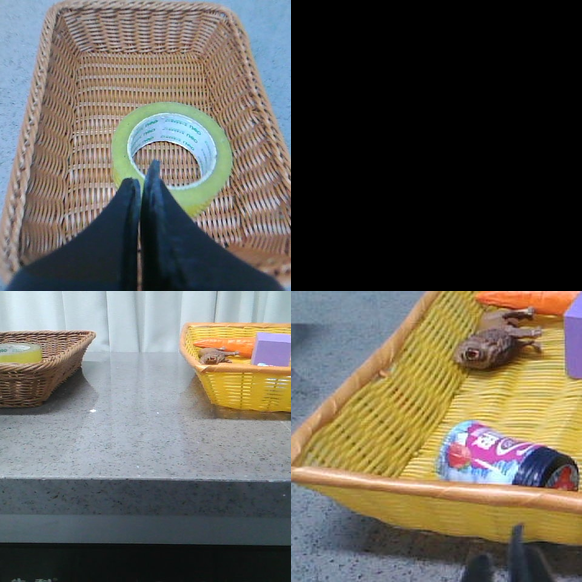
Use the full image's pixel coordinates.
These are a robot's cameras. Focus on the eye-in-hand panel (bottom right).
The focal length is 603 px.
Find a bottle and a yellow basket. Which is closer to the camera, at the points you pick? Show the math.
Bottle: pixel (505, 458), depth ~ 34.7 cm
Yellow basket: pixel (535, 502), depth ~ 29.6 cm
Comparison: 29.6 < 34.7
Answer: yellow basket
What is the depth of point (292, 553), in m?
0.379
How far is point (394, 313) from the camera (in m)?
0.717
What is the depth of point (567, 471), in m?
0.345
